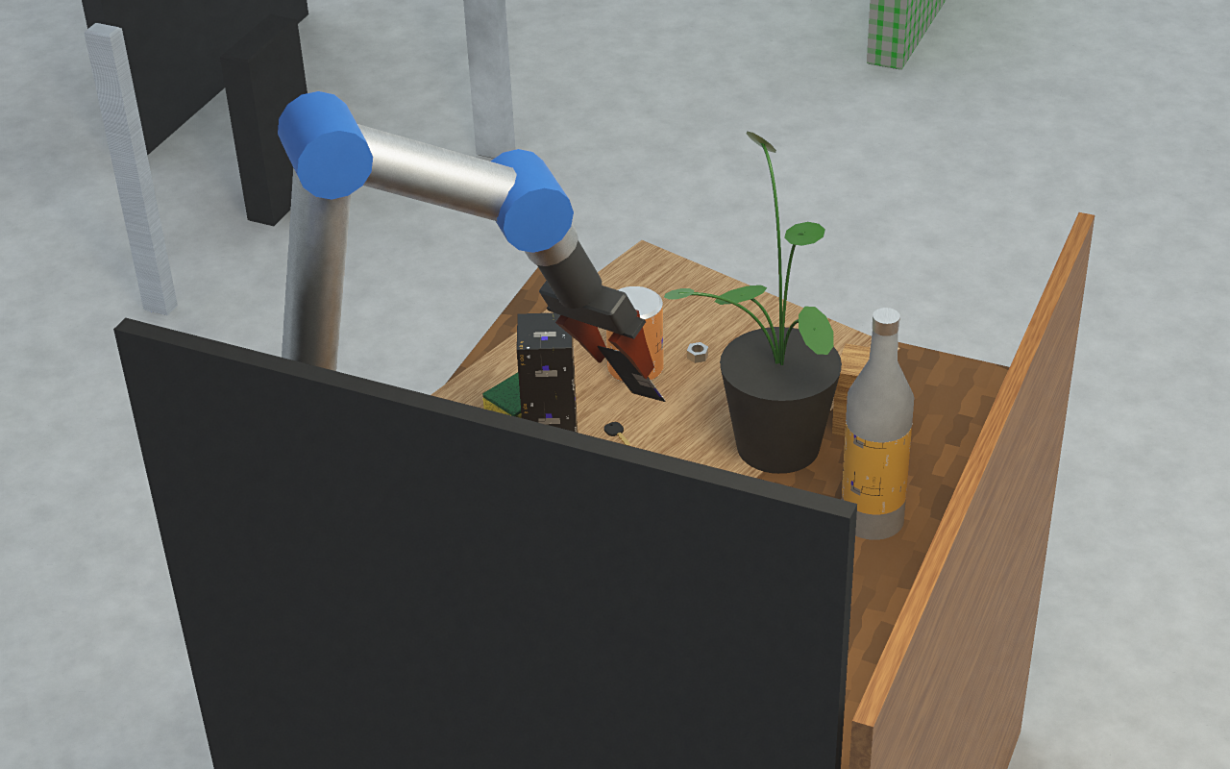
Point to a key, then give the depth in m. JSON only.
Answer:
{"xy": [616, 431], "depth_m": 2.518}

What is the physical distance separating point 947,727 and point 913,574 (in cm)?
18.0

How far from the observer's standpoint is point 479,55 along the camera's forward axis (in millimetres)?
4203

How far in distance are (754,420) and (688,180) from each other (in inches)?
76.21

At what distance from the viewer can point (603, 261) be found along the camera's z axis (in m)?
4.031

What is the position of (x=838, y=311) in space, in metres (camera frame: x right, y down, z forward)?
(0.436, -0.141, 3.874)

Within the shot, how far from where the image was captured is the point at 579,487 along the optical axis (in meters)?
1.766

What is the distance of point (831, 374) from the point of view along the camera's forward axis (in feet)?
7.834

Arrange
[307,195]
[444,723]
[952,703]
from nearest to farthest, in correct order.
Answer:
[307,195], [444,723], [952,703]

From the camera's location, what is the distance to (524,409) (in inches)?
94.59

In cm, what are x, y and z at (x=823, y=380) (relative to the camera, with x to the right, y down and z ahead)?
(24.9, -0.5, 237.9)

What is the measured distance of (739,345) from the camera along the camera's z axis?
2.438 m

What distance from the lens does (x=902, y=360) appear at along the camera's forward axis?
8.614 ft

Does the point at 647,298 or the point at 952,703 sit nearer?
the point at 952,703

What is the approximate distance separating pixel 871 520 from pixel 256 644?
729mm

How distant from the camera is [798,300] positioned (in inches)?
153.84

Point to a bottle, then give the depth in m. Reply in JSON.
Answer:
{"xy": [878, 434], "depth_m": 2.255}

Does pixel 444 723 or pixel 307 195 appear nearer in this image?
pixel 307 195

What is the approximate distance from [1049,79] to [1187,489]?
1.431 m
